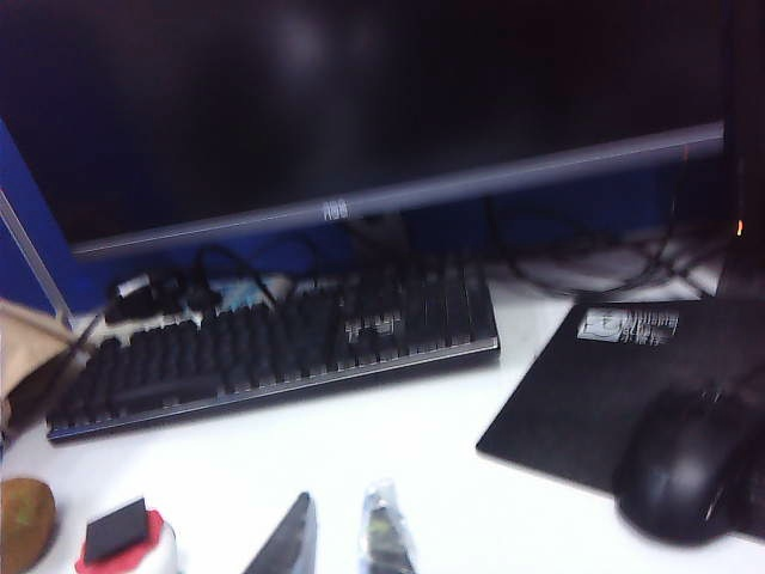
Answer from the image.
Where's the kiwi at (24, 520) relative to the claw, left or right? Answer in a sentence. In this image, the kiwi at (24, 520) sits on the gripper's left.
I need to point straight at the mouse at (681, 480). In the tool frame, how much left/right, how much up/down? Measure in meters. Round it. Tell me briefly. Shift 0.16 meters to the right and 0.15 meters down.
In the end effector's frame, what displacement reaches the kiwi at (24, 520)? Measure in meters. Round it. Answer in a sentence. Move 0.25 meters to the left, 0.26 meters down and 0.17 meters forward.
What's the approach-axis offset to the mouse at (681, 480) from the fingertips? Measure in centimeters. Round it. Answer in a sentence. Measured along the approach axis, the fingertips are short of the mouse at (681, 480) by 13 centimeters.
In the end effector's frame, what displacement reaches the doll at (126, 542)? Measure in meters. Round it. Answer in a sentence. The gripper should go 0.14 meters to the left, 0.21 meters down and 0.12 meters forward.
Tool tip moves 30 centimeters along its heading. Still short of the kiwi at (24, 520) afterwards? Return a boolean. false
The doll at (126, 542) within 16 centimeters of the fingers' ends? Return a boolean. false
